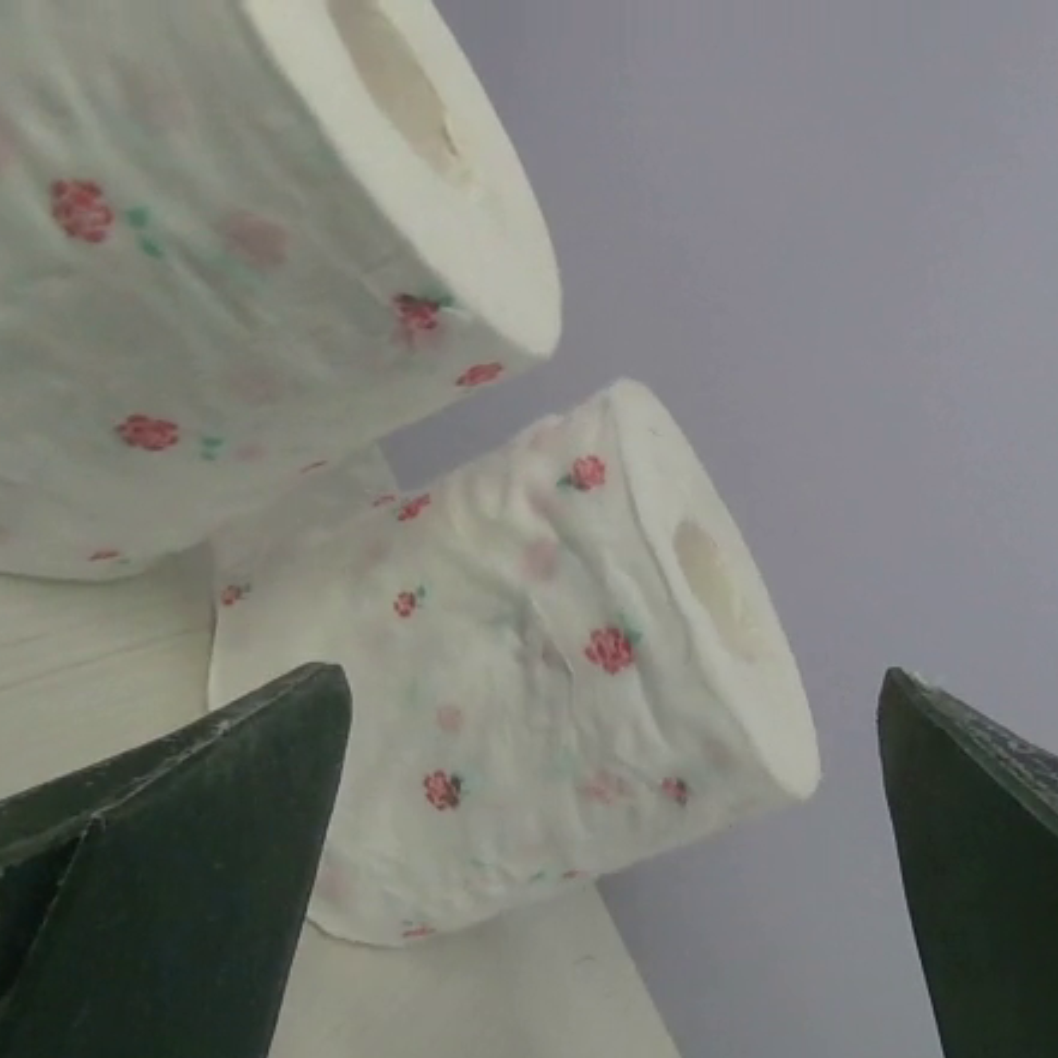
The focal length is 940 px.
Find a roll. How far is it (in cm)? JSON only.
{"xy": [552, 634], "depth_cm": 18.9}
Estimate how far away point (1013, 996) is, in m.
0.096
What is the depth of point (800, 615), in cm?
36.7
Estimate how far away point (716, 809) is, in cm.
20.7
